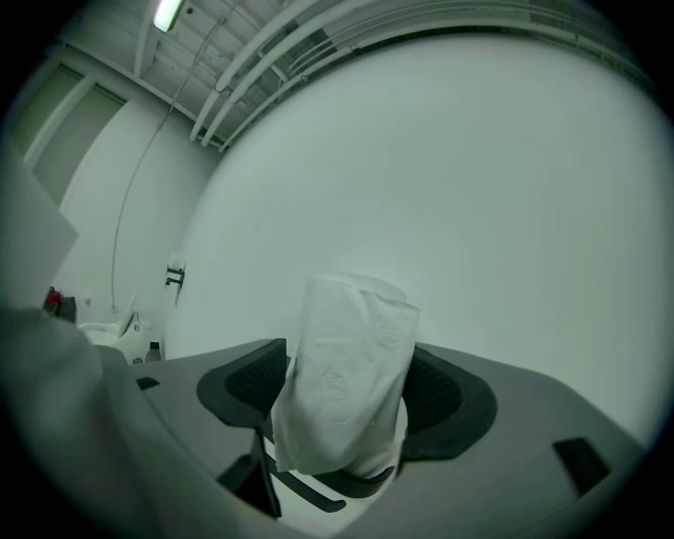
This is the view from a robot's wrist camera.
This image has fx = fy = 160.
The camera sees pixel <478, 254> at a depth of 12.0 cm.
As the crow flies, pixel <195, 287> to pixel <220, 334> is 36.7 cm.
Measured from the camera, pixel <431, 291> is 13.7 cm away.
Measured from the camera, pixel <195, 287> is 51.9 cm away.
